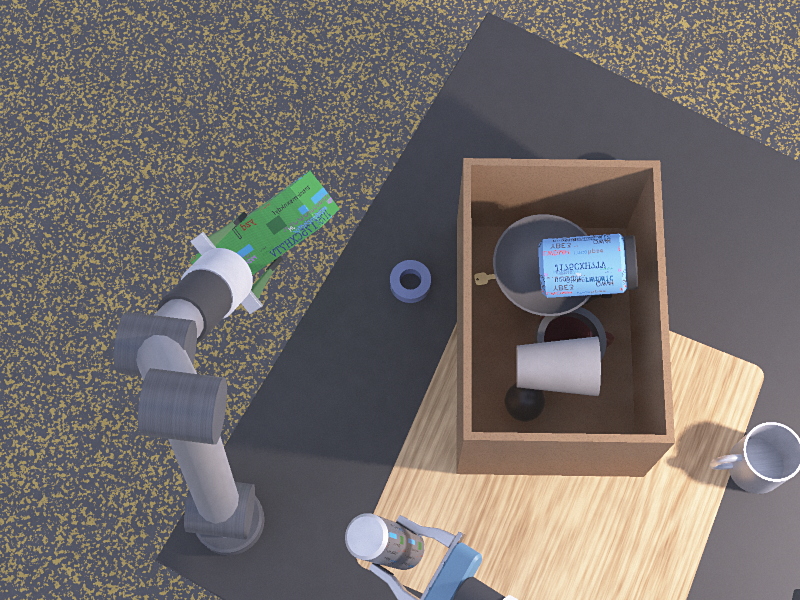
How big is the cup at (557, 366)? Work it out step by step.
True span ≈ 10.6 cm
Endpoints: (516, 366), (600, 366)
Span in the image = 600 - 516 = 84 px
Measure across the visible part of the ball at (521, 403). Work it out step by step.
True span ≈ 5.3 cm
Endpoints: (505, 399), (543, 409)
Span in the image = √((543 - 505)² + (409 - 399)²) = 39 px
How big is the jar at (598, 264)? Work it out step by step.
True span ≈ 12.4 cm
Endpoints: (539, 268), (636, 262)
Span in the image = √((636 - 539)² + (268 - 262)²) = 97 px
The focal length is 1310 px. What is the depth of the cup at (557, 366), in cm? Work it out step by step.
Distance = focal length · true span / span in the image = 1310 · 10.6 / 84 = 165.3 cm
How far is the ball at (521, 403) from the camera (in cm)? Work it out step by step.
Distance = focal length · true span / span in the image = 1310 · 5.3 / 39 = 178.0 cm
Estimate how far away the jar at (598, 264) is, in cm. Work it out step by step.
Distance = focal length · true span / span in the image = 1310 · 12.4 / 97 = 167.5 cm
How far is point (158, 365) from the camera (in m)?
1.407
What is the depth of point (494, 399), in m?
1.851
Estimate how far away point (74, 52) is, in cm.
298.1
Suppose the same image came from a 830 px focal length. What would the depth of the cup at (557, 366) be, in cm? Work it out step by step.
Distance = focal length · true span / span in the image = 830 · 10.6 / 84 = 104.7 cm
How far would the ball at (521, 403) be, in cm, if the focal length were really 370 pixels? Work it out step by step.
Distance = focal length · true span / span in the image = 370 · 5.3 / 39 = 50.3 cm
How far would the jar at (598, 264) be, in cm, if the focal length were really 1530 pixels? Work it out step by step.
Distance = focal length · true span / span in the image = 1530 · 12.4 / 97 = 195.6 cm
